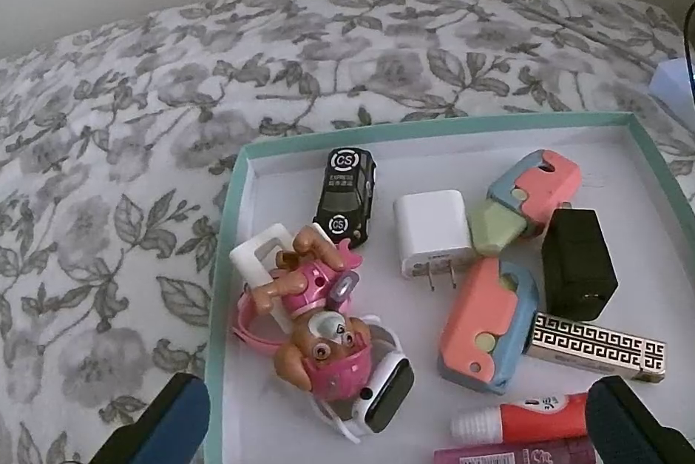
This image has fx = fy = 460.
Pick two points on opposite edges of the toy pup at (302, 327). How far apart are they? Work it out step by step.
Actual size ≈ 7.2 cm
Opposite edges: (297, 233), (306, 390)
Apparent size = √((306 − 297)² + (390 − 233)²) = 157 px
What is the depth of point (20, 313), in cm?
26.6
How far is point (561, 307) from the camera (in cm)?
23.3
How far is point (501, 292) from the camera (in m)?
0.23
